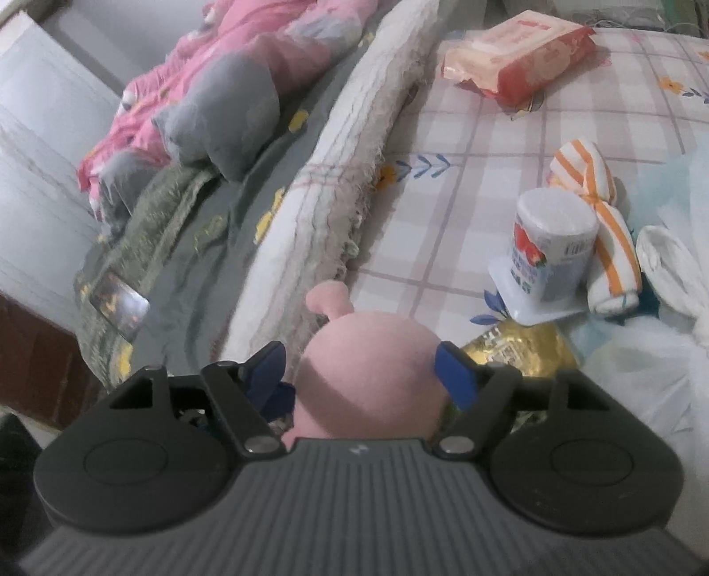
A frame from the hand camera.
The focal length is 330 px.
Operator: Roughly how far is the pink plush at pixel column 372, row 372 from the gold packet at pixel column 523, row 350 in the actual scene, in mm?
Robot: About 114mm.
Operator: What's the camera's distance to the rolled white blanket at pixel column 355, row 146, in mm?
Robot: About 325mm.
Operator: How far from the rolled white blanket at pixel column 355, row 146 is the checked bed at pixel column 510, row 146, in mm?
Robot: About 160mm.
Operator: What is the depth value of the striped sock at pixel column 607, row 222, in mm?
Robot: About 165mm.
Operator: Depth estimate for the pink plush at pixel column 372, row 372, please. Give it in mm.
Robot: About 122mm.
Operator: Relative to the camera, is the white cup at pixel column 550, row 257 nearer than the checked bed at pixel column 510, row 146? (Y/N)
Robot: Y.
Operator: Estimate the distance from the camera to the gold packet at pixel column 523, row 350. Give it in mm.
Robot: About 184mm.
